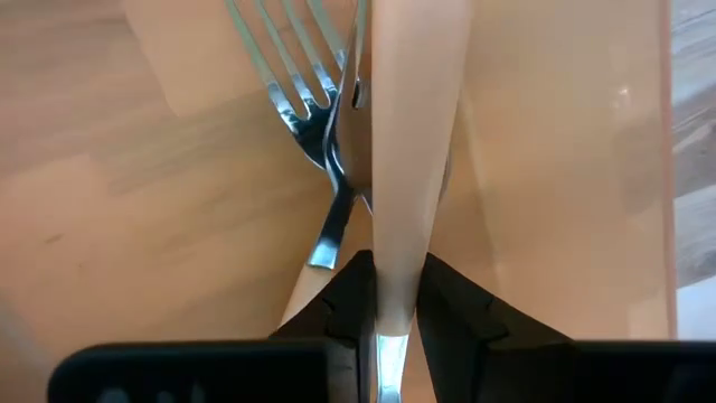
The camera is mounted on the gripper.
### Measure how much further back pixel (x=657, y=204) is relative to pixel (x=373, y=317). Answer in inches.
2.4 inches.

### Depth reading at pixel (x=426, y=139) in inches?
2.9 inches.

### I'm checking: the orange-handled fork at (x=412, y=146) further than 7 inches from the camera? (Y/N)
N.

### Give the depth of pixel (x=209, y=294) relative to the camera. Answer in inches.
5.1 inches.

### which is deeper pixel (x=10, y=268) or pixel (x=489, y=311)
Pixel (x=10, y=268).

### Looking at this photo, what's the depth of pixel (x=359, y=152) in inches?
4.5 inches.

